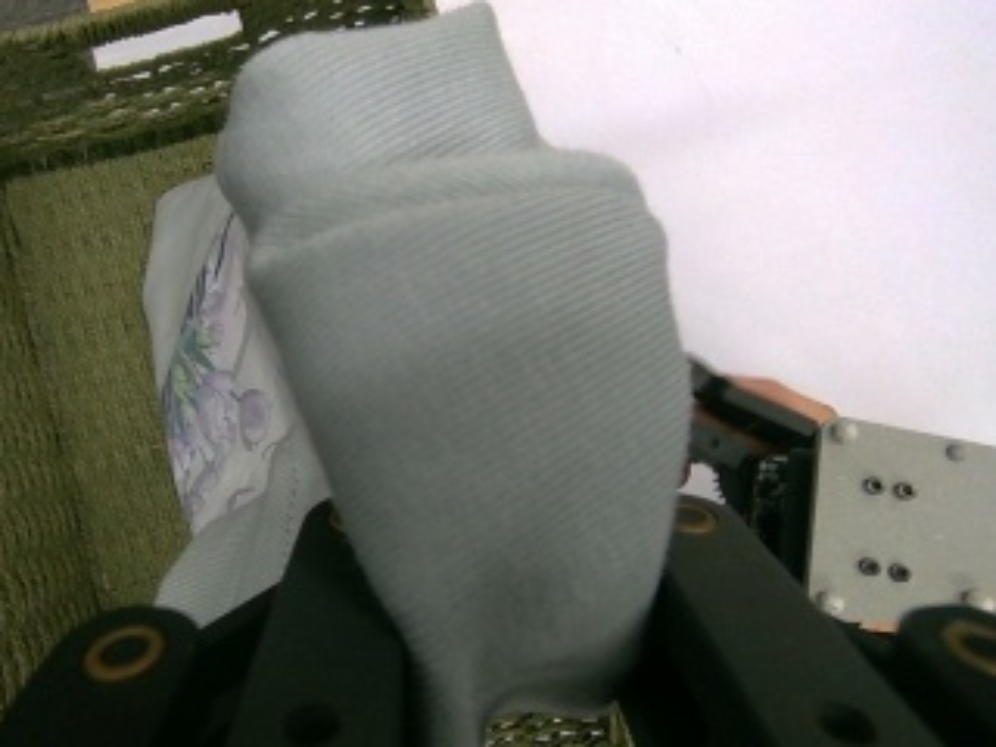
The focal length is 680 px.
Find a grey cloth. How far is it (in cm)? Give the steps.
Position in the image: (455, 266)
Opposite edges: (309, 425), (667, 290)
Span in pixels = √((667 − 309)² + (425 − 290)²) = 383 px
True span ≈ 3.7 cm
Distance = focal length × true span ÷ span in pixels = 680 × 3.7 ÷ 383 = 6.6 cm
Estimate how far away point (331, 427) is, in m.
0.064
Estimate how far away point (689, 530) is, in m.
0.077
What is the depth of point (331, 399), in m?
0.063
